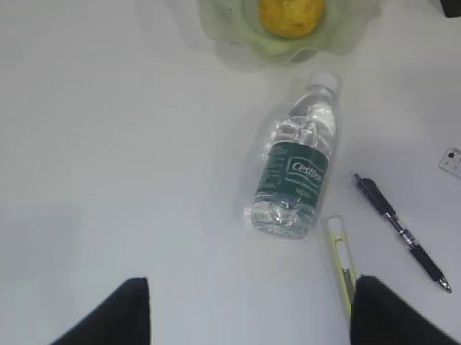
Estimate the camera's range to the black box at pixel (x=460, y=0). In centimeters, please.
I'd estimate 51.3 centimeters.

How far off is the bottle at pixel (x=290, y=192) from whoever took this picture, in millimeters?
It's roughly 420 millimeters from the lens.

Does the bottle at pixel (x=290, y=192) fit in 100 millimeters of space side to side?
Yes

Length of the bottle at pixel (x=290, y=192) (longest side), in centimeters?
It measures roughly 17.8 centimeters.

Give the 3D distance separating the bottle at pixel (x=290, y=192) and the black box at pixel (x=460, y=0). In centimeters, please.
It's about 31.0 centimeters.

